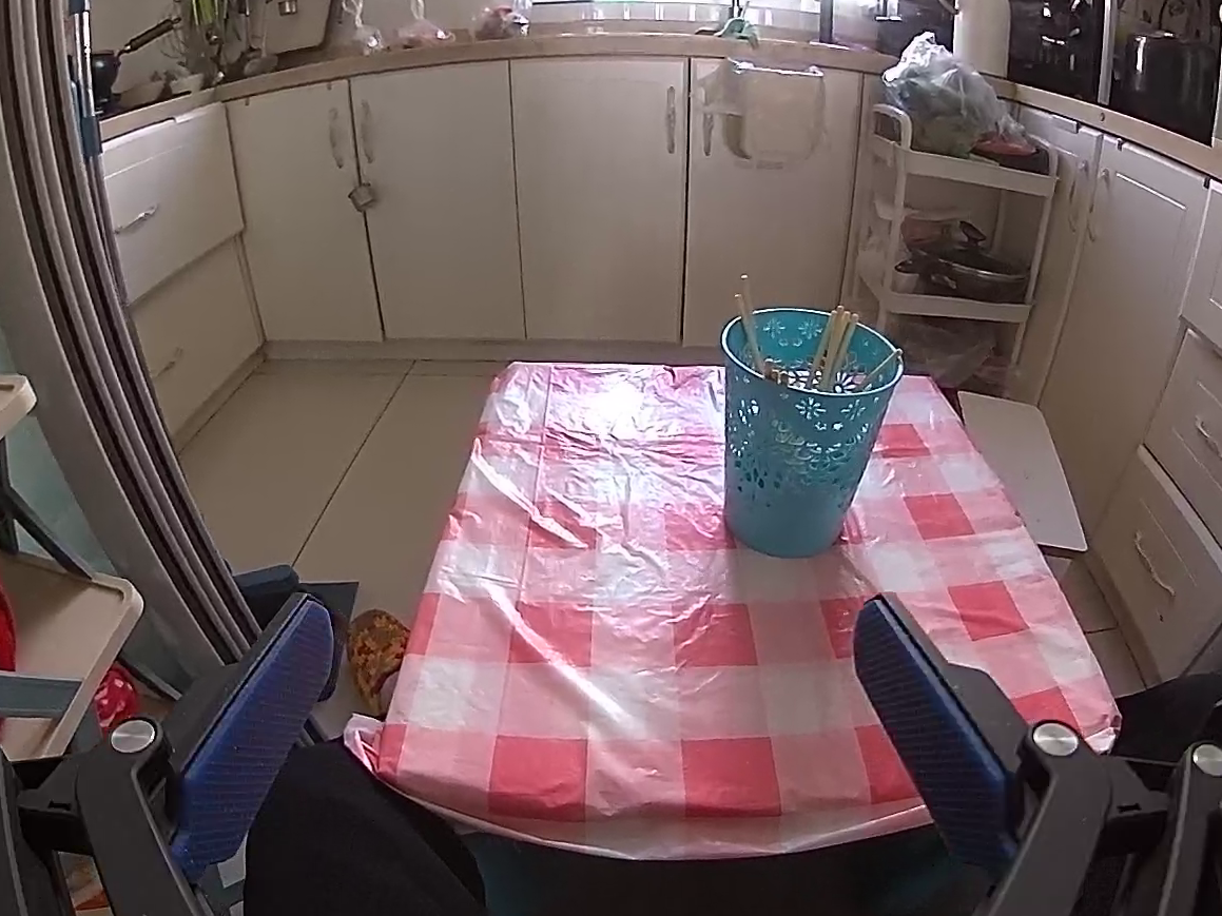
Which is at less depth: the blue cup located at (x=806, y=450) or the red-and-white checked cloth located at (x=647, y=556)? Between the blue cup located at (x=806, y=450) and the red-and-white checked cloth located at (x=647, y=556), the one that comes first in depth is the blue cup.
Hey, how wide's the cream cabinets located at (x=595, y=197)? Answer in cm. For the cream cabinets located at (x=595, y=197), the width is 36.8cm.
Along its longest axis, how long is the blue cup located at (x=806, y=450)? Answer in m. Measured end to end, the blue cup located at (x=806, y=450) is approximately 0.200m.
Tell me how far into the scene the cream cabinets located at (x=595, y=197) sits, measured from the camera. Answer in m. Along the camera's viewing axis, the cream cabinets located at (x=595, y=197) is 1.361m out.
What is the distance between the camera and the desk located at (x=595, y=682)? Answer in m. Along the camera's viewing axis, the desk located at (x=595, y=682) is 0.395m out.
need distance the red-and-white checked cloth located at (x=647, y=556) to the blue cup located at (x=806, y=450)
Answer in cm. The vector from the red-and-white checked cloth located at (x=647, y=556) to the blue cup located at (x=806, y=450) has a length of 15.1cm.
